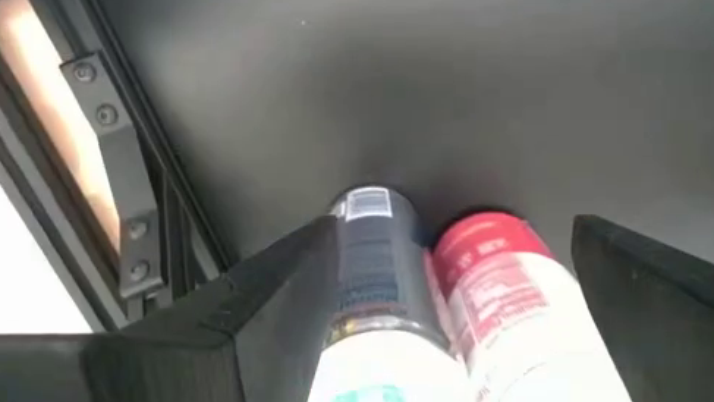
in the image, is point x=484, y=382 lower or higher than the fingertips lower
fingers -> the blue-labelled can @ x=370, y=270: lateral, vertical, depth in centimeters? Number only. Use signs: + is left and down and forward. (2.5, 4.3, 5.1)
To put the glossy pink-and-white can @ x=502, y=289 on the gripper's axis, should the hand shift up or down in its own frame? down
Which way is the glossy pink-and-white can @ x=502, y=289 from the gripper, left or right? right
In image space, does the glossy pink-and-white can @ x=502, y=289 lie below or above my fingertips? below
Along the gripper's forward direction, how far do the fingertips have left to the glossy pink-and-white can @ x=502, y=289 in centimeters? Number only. 6.3
